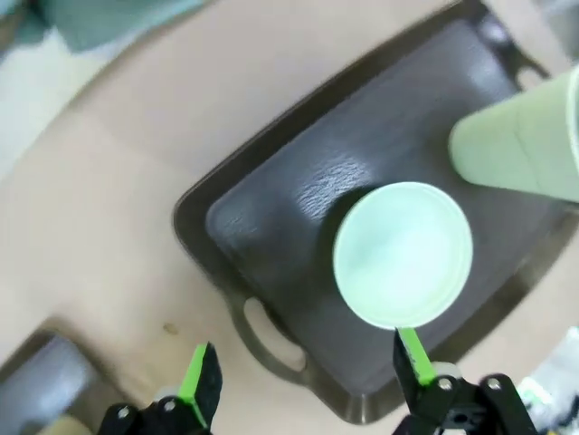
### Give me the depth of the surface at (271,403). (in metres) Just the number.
0.301

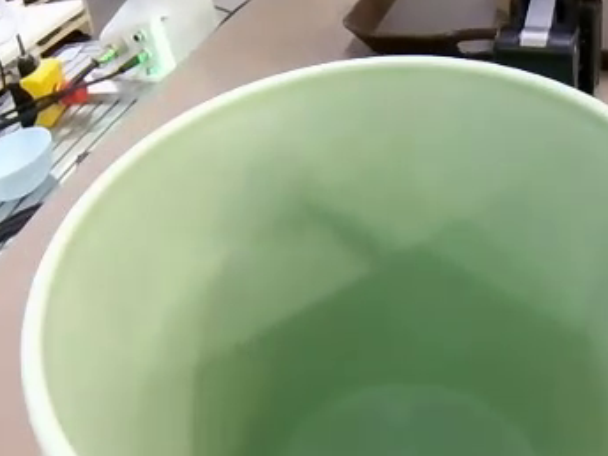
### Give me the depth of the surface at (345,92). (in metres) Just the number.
0.118

